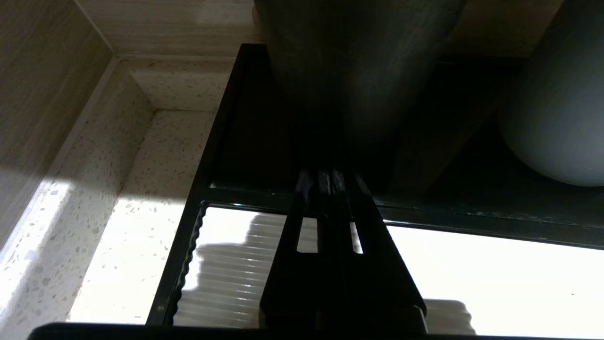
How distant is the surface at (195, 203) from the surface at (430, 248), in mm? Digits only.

116

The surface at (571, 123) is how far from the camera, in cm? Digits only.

12.6

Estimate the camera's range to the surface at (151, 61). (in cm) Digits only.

23.0

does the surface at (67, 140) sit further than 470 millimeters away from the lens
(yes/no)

No.

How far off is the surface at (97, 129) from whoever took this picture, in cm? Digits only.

20.6

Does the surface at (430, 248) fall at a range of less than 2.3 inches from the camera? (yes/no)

No.

